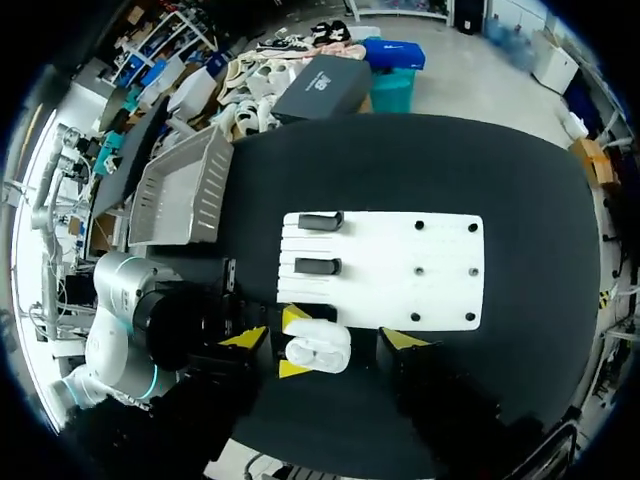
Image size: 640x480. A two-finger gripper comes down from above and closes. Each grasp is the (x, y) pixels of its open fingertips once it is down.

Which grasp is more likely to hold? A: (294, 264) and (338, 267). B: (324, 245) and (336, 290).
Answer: B

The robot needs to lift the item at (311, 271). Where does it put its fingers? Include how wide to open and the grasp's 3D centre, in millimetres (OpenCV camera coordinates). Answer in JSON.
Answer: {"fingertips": [[321, 282], [323, 252]], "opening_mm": 41, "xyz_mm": [-3, 23, 288]}

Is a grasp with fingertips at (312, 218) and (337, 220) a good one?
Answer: No

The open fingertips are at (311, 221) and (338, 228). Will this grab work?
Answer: No

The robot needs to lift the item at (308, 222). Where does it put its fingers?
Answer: [[323, 239], [325, 210]]

